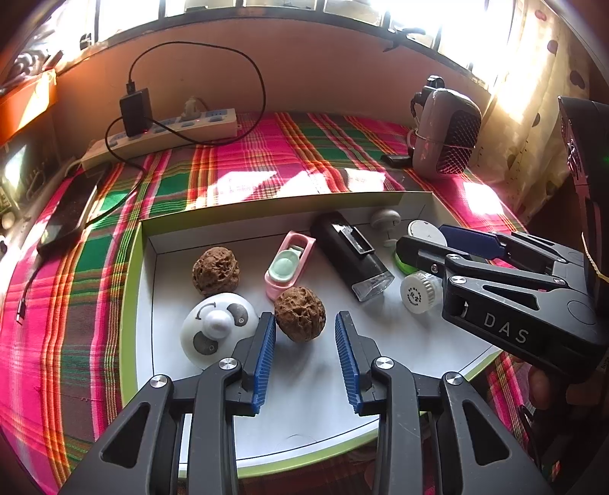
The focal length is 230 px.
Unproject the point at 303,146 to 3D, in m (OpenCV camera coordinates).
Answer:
(-0.001, -0.149, 0.286)

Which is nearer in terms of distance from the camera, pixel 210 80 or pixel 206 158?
pixel 206 158

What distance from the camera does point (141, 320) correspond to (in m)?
0.104

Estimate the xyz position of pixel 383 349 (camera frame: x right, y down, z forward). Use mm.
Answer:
(48, 55, 130)

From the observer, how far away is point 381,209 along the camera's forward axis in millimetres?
185

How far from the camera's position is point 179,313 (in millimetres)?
126

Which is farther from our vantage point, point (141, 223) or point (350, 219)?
point (350, 219)

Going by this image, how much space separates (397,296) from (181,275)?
15.0cm

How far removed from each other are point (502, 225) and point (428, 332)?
0.255 m

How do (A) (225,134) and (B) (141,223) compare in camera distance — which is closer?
(B) (141,223)

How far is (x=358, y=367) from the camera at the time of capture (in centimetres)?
7.6

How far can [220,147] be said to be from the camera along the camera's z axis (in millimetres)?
263

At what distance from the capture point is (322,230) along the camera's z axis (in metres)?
0.161

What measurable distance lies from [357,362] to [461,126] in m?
0.299

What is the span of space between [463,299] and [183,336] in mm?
131

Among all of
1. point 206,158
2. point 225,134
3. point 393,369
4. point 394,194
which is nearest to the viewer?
point 393,369

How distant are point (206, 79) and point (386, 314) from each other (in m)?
0.438

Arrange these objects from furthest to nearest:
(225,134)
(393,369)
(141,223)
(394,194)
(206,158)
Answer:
1. (225,134)
2. (206,158)
3. (394,194)
4. (141,223)
5. (393,369)

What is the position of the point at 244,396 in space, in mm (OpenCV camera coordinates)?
(-20, 46, 67)

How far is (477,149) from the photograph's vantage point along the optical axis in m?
0.511

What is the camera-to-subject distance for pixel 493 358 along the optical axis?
0.311 ft

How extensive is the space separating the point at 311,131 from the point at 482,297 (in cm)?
34.0

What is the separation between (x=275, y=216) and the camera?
160 millimetres
